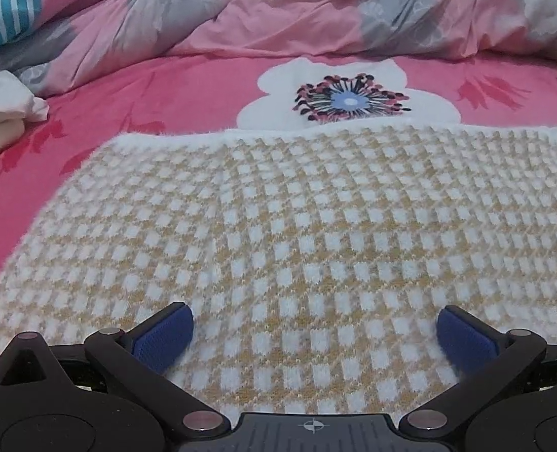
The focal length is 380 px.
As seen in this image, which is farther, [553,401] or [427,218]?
[427,218]

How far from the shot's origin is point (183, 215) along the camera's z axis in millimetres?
192

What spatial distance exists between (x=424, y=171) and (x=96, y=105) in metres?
0.400

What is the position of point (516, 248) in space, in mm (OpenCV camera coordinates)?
(117, 12, 162)

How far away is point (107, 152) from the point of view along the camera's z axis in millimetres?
245

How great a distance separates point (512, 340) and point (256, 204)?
5.18 inches

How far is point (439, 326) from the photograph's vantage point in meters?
0.131

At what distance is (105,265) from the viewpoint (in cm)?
16.7

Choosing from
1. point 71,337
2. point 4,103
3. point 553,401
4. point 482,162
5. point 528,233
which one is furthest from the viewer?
point 4,103

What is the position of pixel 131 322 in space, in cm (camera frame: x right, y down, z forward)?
(-6.1, 3.9, 14.6)

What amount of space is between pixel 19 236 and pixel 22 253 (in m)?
0.102

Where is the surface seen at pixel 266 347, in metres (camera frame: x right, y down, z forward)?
(-0.005, 0.045, 0.136)

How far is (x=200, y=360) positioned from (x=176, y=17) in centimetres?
51.7

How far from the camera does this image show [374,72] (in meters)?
0.445

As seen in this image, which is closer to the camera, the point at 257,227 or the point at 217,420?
the point at 217,420

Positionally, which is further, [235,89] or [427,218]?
[235,89]

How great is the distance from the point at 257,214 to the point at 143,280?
0.203 ft

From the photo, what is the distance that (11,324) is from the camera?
0.141 metres

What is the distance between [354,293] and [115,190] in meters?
0.148

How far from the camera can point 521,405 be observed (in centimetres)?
5.7

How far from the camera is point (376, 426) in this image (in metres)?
0.061

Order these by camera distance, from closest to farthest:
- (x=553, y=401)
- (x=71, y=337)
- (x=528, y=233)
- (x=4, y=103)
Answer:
(x=553, y=401)
(x=71, y=337)
(x=528, y=233)
(x=4, y=103)

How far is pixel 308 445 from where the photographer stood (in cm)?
5.7
